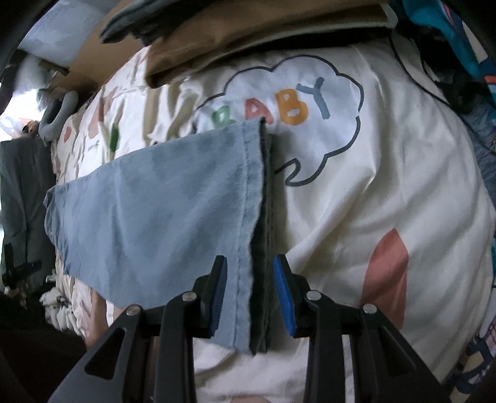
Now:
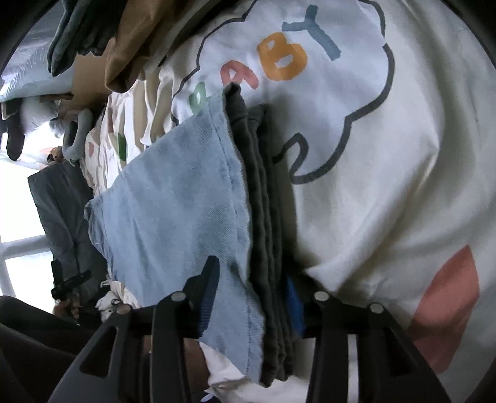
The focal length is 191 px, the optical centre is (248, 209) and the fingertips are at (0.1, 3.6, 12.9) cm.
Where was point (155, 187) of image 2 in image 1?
[158, 178]
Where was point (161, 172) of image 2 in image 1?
[170, 165]
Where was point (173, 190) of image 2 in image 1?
[179, 182]
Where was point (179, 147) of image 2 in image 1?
[199, 148]
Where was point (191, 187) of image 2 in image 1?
[200, 181]
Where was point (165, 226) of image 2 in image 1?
[161, 213]
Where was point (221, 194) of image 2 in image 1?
[233, 186]
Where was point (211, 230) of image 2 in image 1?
[215, 216]
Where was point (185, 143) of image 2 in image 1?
[206, 146]
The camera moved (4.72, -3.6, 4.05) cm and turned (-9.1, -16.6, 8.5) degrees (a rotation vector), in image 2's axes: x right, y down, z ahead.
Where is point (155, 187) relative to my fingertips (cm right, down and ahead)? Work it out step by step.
Same point in image 1: (158, 178)
Lens distortion: small
Without the rotation = (158, 178) rotated by (9.1, 16.6, -8.5) degrees = (212, 159)
Disparity in x = 212 - 155 = 57 px
Pixels from centre = 212 - 248 = -36 px
Depth = (focal length * move right - pixels from centre * move ahead) / disparity = (191 * 4.72 - (-36) * 4.05) / 57 = (901.52 - (-145.8)) / 57 = 1047.32 / 57 = 18.4 cm
Right of the camera ≈ -9.9 cm
Down from the camera ≈ -2.3 cm
From the fingertips = (right, down, depth) - fingertips = (-9.9, -2.3, 18.4) - (0.1, 3.6, 12.9) = (-10.0, -5.9, 5.5) cm
Between the fingers? no
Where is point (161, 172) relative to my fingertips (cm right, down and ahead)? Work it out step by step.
Same point in image 1: (170, 165)
Lens distortion: small
Without the rotation = (170, 165) rotated by (9.1, 16.6, -8.5) degrees = (220, 144)
Disparity in x = 220 - 161 = 59 px
Pixels from centre = 220 - 248 = -28 px
Depth = (focal length * move right - pixels from centre * move ahead) / disparity = (191 * 4.72 - (-28) * 4.05) / 59 = (901.52 - (-113.4)) / 59 = 1014.92 / 59 = 17.2 cm
Right of the camera ≈ -8.6 cm
Down from the camera ≈ -3.7 cm
From the fingertips = (right, down, depth) - fingertips = (-8.6, -3.7, 17.2) - (0.1, 3.6, 12.9) = (-8.7, -7.3, 4.3) cm
Between the fingers? no
